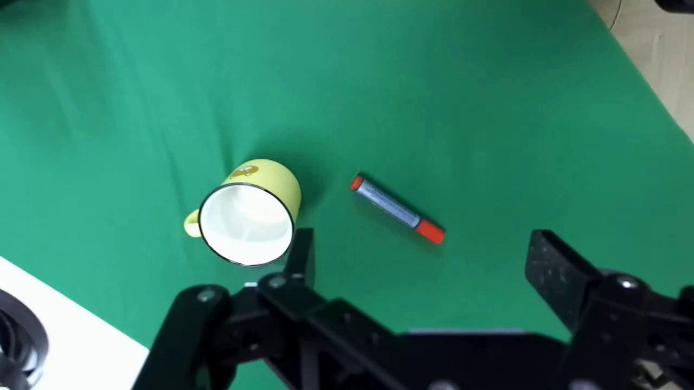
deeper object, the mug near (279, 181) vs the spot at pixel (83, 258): spot at pixel (83, 258)
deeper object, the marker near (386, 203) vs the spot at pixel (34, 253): spot at pixel (34, 253)
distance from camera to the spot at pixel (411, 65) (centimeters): 40.0
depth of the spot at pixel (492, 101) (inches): 16.2
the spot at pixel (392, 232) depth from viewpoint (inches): 19.1
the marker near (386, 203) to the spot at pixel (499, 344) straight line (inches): 14.2
